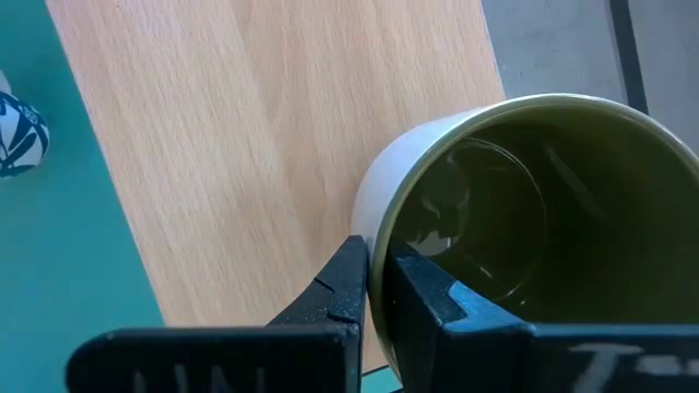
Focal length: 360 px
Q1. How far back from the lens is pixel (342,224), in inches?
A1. 7.2 in.

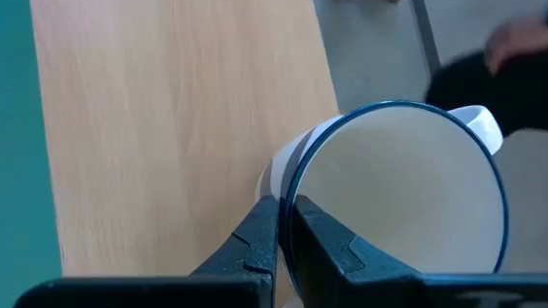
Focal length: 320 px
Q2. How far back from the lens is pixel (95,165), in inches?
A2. 7.9 in.

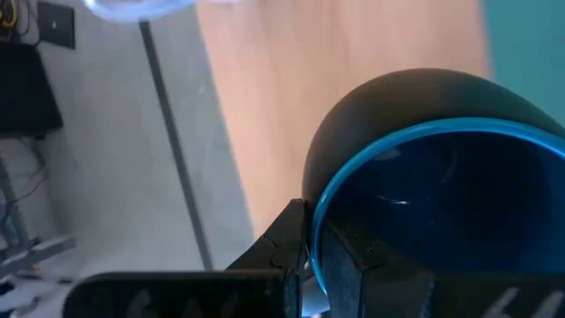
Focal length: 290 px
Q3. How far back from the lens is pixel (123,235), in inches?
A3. 66.5 in.

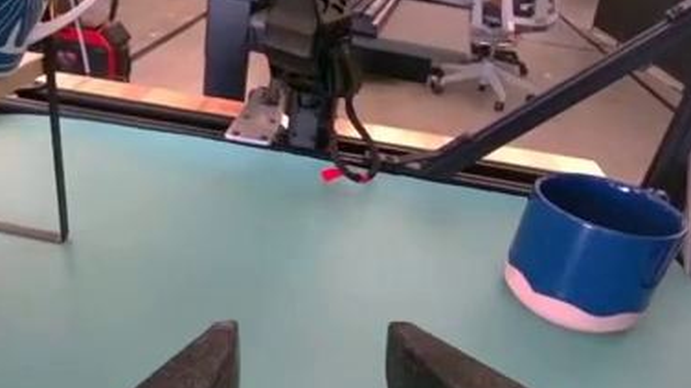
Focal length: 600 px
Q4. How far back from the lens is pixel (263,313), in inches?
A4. 16.1 in.

